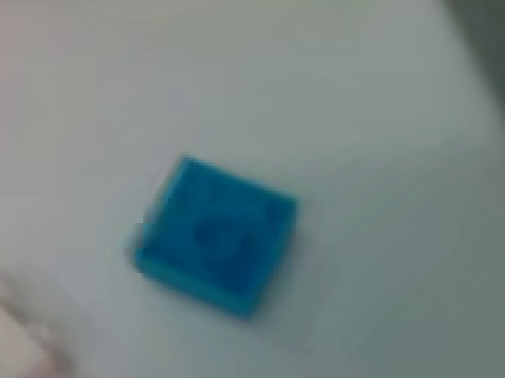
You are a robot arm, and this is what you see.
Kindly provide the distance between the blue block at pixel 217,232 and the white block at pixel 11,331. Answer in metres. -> Around 0.052 m, point to point.
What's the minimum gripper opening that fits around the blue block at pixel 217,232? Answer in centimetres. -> That'd be about 3.3 cm.
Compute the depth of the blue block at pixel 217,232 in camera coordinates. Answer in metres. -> Roughly 0.228 m from the viewpoint.
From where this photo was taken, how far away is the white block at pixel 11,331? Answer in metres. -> Estimated at 0.218 m.
